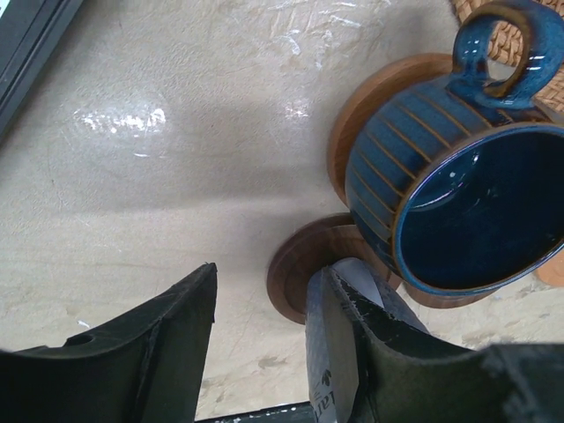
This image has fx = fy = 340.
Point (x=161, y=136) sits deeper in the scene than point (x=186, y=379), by 6 cm.
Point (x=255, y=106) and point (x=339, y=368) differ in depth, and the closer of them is point (x=339, y=368).
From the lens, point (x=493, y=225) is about 16 cm away.
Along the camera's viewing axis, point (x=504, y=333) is 30 cm out.
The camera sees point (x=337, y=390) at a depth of 10 cm.
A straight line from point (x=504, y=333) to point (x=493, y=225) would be 20 cm long.
